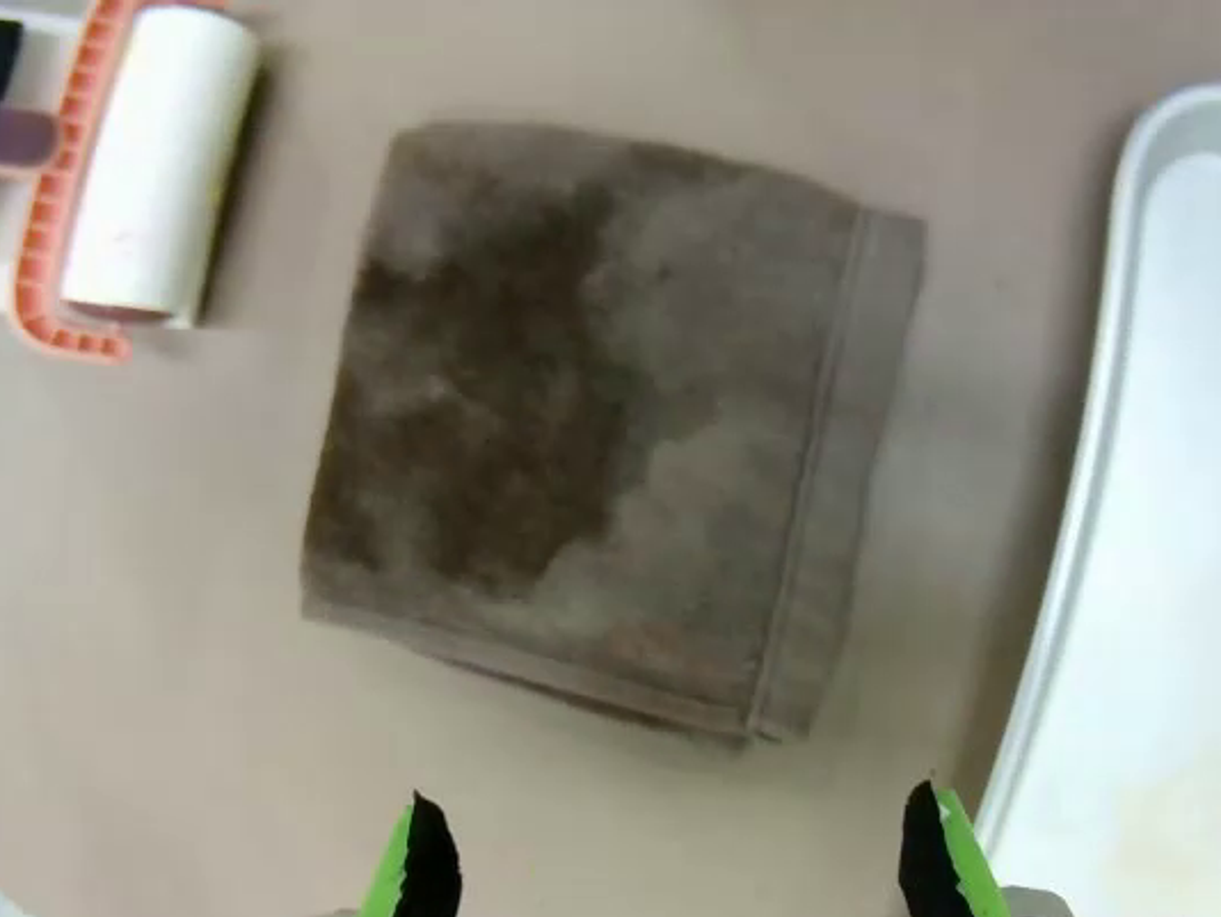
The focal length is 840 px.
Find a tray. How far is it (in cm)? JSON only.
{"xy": [1217, 547], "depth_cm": 21.2}
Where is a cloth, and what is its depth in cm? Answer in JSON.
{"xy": [623, 348], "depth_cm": 23.1}
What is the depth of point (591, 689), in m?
0.246
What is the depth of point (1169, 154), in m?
0.189
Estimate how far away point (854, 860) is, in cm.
25.2
